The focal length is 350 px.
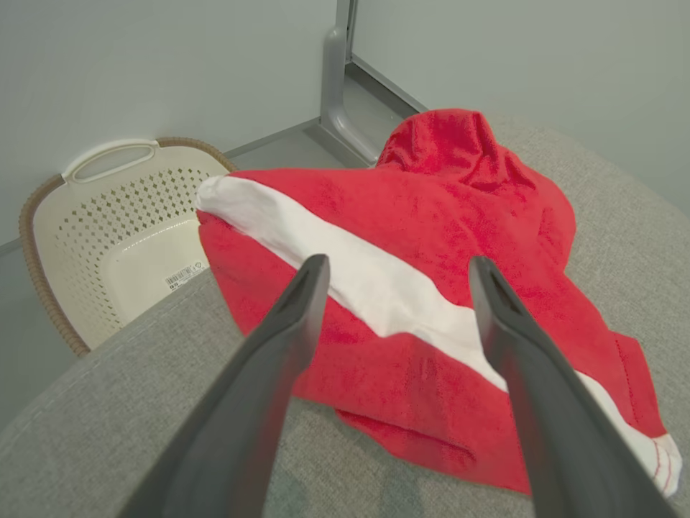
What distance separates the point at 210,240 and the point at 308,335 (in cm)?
13.7

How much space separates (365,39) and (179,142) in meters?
0.496

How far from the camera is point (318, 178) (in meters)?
0.186

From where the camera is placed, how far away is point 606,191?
269mm

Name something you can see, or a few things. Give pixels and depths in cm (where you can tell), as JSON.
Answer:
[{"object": "red garment", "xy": [432, 216], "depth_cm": 17.6}, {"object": "cream perforated basket", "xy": [66, 238], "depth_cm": 47.8}, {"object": "barcode label", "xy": [183, 275]}]

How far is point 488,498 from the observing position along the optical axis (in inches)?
5.88

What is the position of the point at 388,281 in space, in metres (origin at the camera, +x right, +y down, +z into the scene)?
(0.021, 0.010, 0.164)

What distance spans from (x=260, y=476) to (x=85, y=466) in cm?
14.3

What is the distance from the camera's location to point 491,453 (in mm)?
129

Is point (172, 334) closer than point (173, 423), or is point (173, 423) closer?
point (173, 423)

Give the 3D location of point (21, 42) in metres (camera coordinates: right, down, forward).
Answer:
(-0.321, -0.214, 0.360)

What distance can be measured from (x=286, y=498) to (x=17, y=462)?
0.121 m

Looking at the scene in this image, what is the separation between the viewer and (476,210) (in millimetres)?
180

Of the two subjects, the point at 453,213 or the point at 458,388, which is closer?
the point at 458,388

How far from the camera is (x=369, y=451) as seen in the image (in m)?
0.159

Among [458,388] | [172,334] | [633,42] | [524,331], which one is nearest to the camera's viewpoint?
[524,331]

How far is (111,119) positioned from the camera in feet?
1.541

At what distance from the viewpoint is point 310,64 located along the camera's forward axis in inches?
22.86
